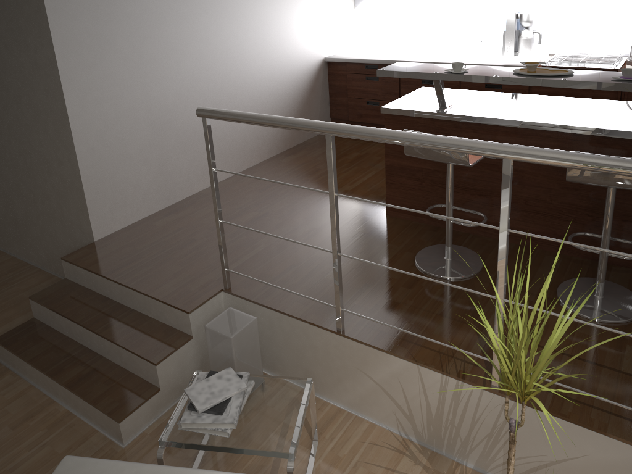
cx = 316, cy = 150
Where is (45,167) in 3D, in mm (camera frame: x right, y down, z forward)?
(-1904, 120, 3802)

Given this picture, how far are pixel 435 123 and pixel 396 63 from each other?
462mm

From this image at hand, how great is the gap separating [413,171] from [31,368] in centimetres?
255

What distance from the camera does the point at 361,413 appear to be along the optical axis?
2.69 m

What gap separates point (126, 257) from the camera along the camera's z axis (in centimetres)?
347

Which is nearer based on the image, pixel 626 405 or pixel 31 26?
pixel 626 405

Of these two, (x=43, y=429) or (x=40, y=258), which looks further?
(x=40, y=258)

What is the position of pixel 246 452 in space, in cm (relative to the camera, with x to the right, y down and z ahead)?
(-27, 116, 208)

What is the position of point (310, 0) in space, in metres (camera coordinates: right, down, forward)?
(-0.06, -1.49, 5.39)

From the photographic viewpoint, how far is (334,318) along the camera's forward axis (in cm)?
273

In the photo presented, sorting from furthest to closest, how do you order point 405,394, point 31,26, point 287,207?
point 287,207, point 31,26, point 405,394

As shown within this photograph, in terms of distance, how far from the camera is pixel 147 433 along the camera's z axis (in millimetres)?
2676

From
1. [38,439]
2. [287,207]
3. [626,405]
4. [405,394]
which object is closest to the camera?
[626,405]

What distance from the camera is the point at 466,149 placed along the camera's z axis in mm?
1968

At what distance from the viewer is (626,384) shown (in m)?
2.20

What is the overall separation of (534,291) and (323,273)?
3.76 feet

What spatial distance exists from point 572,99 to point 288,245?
6.76 ft

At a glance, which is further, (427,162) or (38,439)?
(427,162)

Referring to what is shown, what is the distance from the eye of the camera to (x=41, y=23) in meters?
3.30

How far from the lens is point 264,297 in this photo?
2.95 m

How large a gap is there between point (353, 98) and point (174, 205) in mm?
2327

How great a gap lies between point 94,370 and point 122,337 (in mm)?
227

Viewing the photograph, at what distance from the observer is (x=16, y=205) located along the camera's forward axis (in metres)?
4.25
